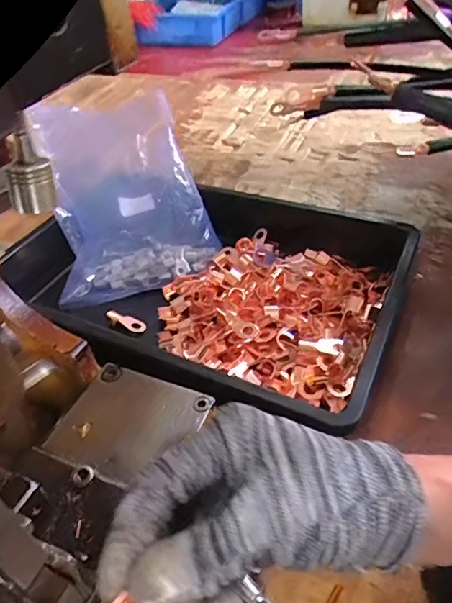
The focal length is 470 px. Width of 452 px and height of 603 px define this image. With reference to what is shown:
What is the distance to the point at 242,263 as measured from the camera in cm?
50.2

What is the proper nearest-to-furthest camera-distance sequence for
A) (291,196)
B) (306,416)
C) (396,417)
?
(306,416)
(396,417)
(291,196)

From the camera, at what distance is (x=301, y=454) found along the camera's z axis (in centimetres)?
18.9

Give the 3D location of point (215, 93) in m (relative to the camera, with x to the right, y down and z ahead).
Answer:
(-0.022, -0.434, 0.989)

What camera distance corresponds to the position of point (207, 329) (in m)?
0.435

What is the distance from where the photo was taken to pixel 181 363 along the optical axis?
35.5 cm

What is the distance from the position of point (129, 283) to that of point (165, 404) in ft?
0.759

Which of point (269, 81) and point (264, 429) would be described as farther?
point (269, 81)

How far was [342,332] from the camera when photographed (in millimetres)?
419

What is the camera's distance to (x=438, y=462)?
21.6 cm

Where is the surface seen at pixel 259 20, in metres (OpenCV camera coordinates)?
(0.117, -0.980, 1.650)

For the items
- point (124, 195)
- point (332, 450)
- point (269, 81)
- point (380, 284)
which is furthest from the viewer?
point (269, 81)

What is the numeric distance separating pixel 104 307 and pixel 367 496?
37.1 cm

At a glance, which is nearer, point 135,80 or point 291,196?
point 291,196

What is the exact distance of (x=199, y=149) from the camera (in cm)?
78.9

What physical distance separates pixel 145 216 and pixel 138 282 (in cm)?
8.0

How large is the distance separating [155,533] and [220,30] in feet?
4.943

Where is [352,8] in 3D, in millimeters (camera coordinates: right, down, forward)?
(400, -926, 1498)

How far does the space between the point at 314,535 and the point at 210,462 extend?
48 millimetres

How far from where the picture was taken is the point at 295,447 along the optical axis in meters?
0.191

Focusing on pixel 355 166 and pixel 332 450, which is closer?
pixel 332 450

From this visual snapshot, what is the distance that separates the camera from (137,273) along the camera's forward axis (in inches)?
20.24

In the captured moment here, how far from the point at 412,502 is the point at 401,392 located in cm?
22.3
